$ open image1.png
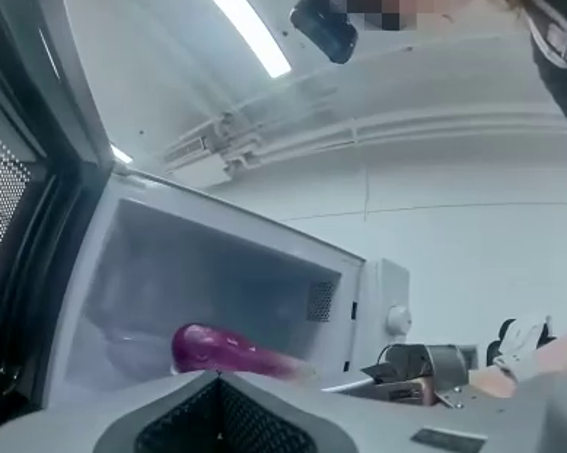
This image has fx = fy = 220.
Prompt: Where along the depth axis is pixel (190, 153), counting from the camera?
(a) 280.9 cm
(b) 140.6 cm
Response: (a) 280.9 cm

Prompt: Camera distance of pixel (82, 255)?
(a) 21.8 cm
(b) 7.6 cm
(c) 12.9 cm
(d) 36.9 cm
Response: (c) 12.9 cm

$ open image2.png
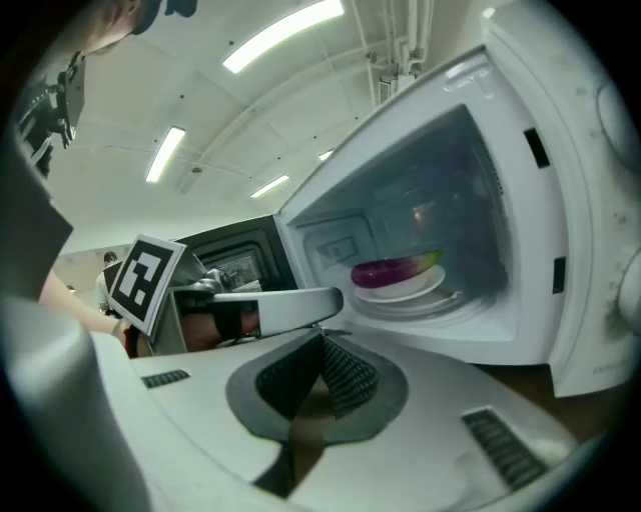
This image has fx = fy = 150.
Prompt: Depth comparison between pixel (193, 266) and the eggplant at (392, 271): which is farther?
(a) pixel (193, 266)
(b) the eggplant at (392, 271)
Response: (b) the eggplant at (392, 271)

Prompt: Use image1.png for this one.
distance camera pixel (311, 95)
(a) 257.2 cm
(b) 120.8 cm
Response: (a) 257.2 cm

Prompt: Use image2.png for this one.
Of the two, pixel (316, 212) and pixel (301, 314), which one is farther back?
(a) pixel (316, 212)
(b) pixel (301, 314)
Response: (a) pixel (316, 212)

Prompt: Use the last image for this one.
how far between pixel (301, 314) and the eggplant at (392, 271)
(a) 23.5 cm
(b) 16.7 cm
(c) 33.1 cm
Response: (b) 16.7 cm

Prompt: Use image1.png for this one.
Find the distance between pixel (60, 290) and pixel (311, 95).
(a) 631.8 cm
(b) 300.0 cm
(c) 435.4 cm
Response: (b) 300.0 cm

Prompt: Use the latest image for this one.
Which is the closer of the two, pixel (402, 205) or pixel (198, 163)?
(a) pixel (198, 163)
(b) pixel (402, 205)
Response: (b) pixel (402, 205)

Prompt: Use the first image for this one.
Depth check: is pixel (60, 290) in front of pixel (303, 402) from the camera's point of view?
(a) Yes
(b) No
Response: (b) No

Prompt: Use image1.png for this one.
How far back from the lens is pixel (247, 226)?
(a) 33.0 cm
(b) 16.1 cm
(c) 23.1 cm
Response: (c) 23.1 cm

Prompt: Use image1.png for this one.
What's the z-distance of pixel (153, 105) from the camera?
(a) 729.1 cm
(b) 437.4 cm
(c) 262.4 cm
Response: (c) 262.4 cm

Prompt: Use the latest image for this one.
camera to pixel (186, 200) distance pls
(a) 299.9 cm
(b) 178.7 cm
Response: (a) 299.9 cm

